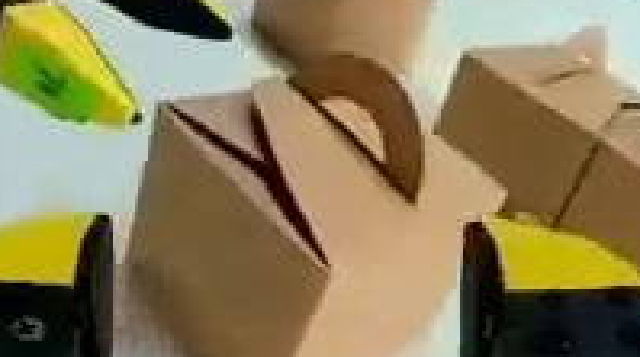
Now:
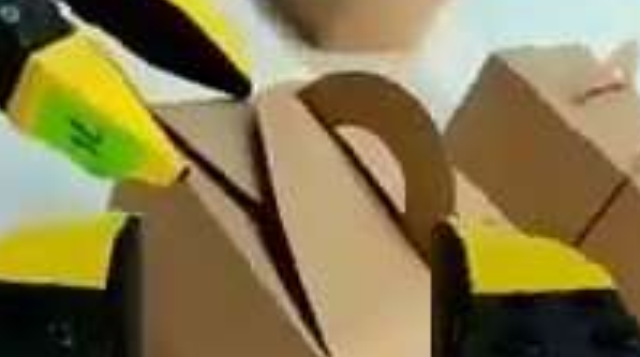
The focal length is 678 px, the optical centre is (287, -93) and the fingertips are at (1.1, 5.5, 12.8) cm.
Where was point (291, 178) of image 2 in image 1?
[289, 147]
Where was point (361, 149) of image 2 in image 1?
[342, 115]
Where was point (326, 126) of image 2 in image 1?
[313, 102]
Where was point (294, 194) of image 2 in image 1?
[292, 156]
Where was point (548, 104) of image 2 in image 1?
[519, 88]
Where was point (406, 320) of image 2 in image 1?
[394, 241]
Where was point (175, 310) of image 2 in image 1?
[200, 271]
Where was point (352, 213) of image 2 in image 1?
[340, 164]
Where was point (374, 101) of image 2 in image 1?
[349, 74]
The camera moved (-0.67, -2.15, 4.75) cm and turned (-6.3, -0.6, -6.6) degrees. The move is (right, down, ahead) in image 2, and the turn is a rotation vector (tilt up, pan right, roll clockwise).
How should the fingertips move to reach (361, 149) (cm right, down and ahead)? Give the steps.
Match in image 1: (342, 115)
Lens distortion: small
With the camera's turn undone = (342, 115) rotated by (6.3, 0.6, 6.6) degrees = (328, 41)
Shift in y = 41 - 149 = -108 px
Pixels from centre = 41 - (-93) = 134 px
Depth = (focal length * move down - pixels from centre * move ahead) / shift = (678 * (-2.15) - 134 * 4.75) / (-108) = (-1457.7 - 636.5) / (-108) = -2094.2 / (-108) = 19.4 cm
Right of the camera: about 2.2 cm
Down from the camera: about 7.3 cm
Offset = (right, down, depth) - fingertips = (2.2, 7.3, 19.4) - (1.1, 5.5, 12.8) = (1.1, 1.8, 6.6) cm
Between the fingers? no
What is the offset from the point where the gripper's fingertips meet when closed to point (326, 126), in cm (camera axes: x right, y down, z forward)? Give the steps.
Match in image 1: (313, 102)
Lens distortion: small
With the camera's turn undone = (313, 102) rotated by (6.3, 0.6, 6.6) degrees = (302, 26)
Shift in y = 26 - 126 = -100 px
Pixels from centre = 26 - (-93) = 119 px
Depth = (focal length * move down - pixels from centre * move ahead) / shift = (678 * (-2.15) - 119 * 4.75) / (-100) = (-1457.7 - 565.25) / (-100) = -2022.95 / (-100) = 20.2 cm
Right of the camera: about 1.2 cm
Down from the camera: about 6.8 cm
Offset = (right, down, depth) - fingertips = (1.2, 6.8, 20.2) - (1.1, 5.5, 12.8) = (0.1, 1.3, 7.4) cm
Between the fingers? no
